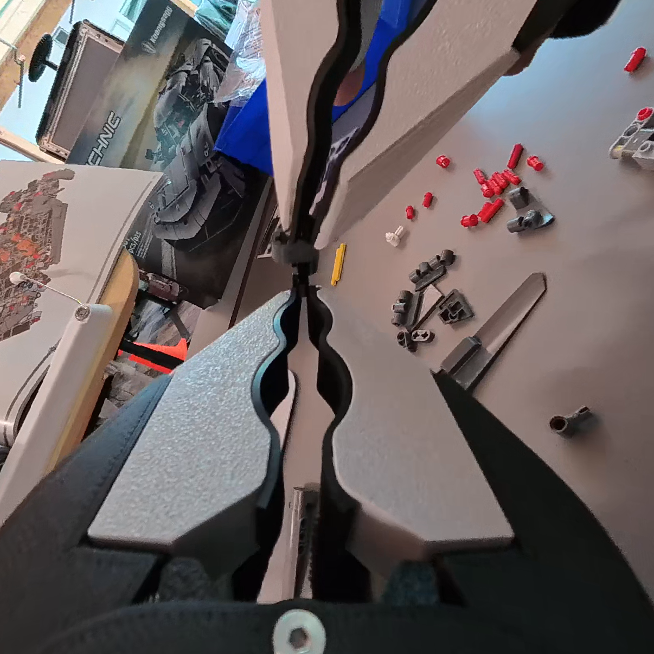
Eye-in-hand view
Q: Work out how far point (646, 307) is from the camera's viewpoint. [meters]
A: 0.185
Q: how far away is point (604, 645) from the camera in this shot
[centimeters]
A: 5.3
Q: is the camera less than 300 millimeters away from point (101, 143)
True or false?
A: false
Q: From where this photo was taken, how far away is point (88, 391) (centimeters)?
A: 30.7
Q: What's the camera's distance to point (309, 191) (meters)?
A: 0.118
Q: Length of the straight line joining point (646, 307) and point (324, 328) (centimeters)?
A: 14.7
